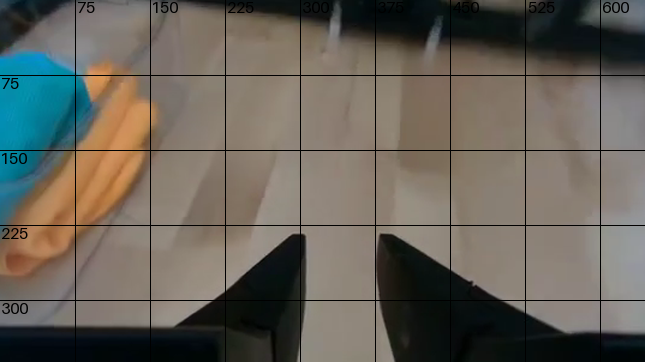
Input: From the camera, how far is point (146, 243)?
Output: 24.5 centimeters
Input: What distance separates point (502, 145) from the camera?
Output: 33.5 centimeters
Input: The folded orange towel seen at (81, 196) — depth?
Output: 23.9 centimeters
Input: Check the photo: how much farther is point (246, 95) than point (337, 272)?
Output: 10.7 centimeters
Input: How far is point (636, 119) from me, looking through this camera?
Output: 37.6 centimeters
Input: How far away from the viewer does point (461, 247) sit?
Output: 26.5 centimeters
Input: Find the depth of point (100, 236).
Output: 24.6 centimeters
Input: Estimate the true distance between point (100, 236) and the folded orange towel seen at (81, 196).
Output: 2.9 centimeters
